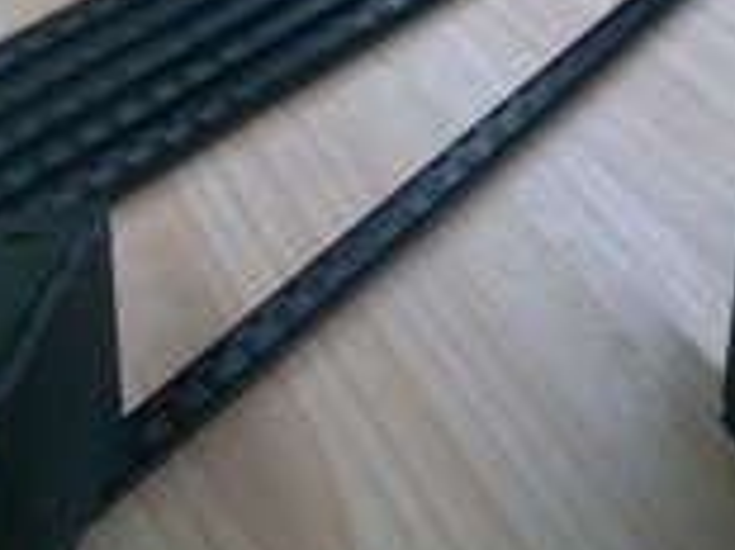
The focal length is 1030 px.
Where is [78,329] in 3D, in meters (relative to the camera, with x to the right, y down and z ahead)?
(-0.022, 0.004, 0.079)

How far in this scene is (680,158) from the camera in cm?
12.0

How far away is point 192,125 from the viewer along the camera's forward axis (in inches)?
4.74

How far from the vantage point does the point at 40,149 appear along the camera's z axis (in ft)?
0.40

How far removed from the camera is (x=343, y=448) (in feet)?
0.35

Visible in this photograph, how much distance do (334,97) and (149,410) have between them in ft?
0.14

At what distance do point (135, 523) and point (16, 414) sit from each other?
0.04 metres

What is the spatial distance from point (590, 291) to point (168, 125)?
5.2 cm

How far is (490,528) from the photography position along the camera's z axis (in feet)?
0.34

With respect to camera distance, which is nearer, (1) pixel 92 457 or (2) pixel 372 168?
(1) pixel 92 457

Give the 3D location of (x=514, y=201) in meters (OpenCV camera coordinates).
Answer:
(0.017, -0.009, 0.119)

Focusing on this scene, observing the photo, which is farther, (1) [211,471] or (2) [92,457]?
(1) [211,471]

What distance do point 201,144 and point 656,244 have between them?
0.05 meters

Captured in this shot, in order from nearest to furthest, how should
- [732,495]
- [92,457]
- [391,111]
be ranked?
[92,457]
[732,495]
[391,111]

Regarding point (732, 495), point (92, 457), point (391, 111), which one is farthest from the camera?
point (391, 111)

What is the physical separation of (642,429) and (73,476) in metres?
0.06

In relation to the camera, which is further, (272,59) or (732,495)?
(272,59)

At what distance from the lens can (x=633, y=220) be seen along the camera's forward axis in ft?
0.38

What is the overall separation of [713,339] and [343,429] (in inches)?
1.58

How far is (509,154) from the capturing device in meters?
0.12

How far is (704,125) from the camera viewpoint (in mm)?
122

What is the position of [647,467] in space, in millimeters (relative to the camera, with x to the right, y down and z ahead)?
(28, 19, 105)

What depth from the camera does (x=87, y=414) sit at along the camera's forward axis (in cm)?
8.2
